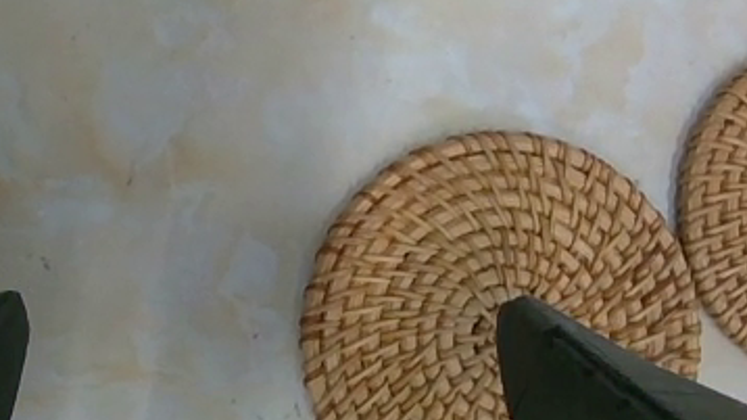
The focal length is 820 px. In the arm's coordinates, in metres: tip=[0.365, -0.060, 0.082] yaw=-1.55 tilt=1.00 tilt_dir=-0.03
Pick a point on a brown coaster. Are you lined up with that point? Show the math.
Brown coaster: at (480, 220)
Where the gripper would land, going straight down: (247, 318)
Error right in the image ≈ 0.061 m
Error up in the image ≈ 0.026 m
Image right, in the arm's axes = (cos(yaw), sin(yaw)) = (cos(-1.55), sin(-1.55)) = (0.021, -1.000)
Image up, in the arm's axes = (-sin(yaw), cos(yaw)) = (1.000, 0.021)
Move = error right × image right + error up × image up = 0.061 × (0.021, -1.000) + 0.026 × (1.000, 0.021) = (0.027, -0.060) m
Target = tip + move = (0.365, -0.060) + (0.027, -0.060) = (0.392, -0.120) m
Distance to move = √(0.027² + (-0.060)²) = 0.066 m
Lined up (within 0.02 m)? 0.066 ≥ 0.02, so no
